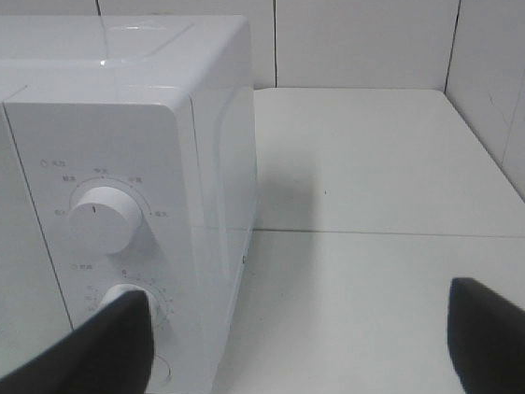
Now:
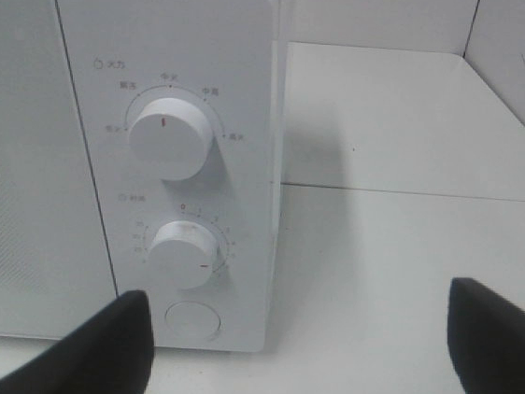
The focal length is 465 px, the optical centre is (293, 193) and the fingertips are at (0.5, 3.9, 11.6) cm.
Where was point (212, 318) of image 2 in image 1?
[162, 366]
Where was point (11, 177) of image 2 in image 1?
out of view
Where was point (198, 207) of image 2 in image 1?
[137, 272]
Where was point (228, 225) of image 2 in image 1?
[164, 286]
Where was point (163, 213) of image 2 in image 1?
[108, 278]
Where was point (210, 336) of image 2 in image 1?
[163, 382]
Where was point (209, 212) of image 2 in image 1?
[147, 275]
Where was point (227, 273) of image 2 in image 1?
[169, 326]
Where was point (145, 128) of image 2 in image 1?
[80, 214]
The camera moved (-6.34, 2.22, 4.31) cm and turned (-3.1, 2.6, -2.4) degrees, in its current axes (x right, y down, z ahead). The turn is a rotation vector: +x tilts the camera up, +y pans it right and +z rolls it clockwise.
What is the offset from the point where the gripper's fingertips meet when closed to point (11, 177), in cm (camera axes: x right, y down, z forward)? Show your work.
In image 1: out of view, so can't triangulate
Depth by eye ~ 25.3 cm
Right of the camera ~ -15.1 cm
Down from the camera ~ -0.9 cm
Offset = (right, down, depth) - fingertips = (-15.1, -0.9, 25.3) - (0.5, 3.9, 11.6) = (-15.6, -4.8, 13.7) cm
Between the fingers? no
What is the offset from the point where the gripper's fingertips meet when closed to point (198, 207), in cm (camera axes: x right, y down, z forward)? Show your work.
In image 1: (137, 272)
Lens distortion: small
Corrected for the turn = (137, 272) rotated by (3.1, -2.6, 2.4) degrees = (112, 240)
Disparity in x = 112 - 198 = -86 px
Pixels from centre = 112 - 293 = -181 px
Depth = (focal length * move right - pixels from centre * move ahead) / disparity = (465 * (-6.34) - (-181) * 4.31) / (-86) = (-2948.1 - (-780.11)) / (-86) = -2167.99 / (-86) = 25.2 cm
Right of the camera = (x - centre x) * depth / focal length = (198 - 293) * 25.2 / 465 = -5.1 cm
Down from the camera = (y - centre y) * depth / focal length = (207 - 193) * 25.2 / 465 = 0.8 cm
Offset = (right, down, depth) - fingertips = (-5.1, 0.8, 25.2) - (0.5, 3.9, 11.6) = (-5.6, -3.1, 13.6) cm
Between the fingers? no
